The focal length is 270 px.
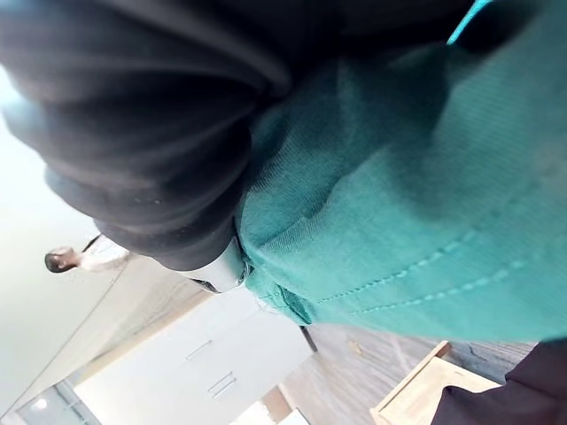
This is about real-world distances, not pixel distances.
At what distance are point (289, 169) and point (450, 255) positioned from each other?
0.046m

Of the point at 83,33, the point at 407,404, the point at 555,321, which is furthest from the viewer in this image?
the point at 407,404

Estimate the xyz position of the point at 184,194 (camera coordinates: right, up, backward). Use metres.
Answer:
(-0.020, 0.006, -0.060)

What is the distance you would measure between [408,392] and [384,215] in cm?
111.6

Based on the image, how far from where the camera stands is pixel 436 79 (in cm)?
6.0

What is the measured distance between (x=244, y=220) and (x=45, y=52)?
5.3 cm

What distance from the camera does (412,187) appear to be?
0.213 ft

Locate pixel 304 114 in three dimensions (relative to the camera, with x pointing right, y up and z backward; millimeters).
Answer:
(7, 27, -66)

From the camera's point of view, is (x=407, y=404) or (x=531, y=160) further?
(x=407, y=404)

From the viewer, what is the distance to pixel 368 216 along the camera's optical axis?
0.230 feet

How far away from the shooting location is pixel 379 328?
0.088 meters

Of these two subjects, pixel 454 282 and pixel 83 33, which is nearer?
pixel 83 33

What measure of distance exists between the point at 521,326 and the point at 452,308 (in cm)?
1.5

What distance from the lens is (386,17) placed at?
0.197ft

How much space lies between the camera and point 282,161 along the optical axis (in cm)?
7.0

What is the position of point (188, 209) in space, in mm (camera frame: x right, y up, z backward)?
(-21, 3, -64)

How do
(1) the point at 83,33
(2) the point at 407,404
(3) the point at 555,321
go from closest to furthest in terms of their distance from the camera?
(1) the point at 83,33, (3) the point at 555,321, (2) the point at 407,404

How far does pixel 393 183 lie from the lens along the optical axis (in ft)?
0.217

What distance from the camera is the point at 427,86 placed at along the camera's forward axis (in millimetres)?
61

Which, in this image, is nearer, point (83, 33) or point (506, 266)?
point (83, 33)

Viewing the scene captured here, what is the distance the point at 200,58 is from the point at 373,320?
0.084m

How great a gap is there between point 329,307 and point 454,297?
3.6 cm

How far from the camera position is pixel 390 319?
0.083 m
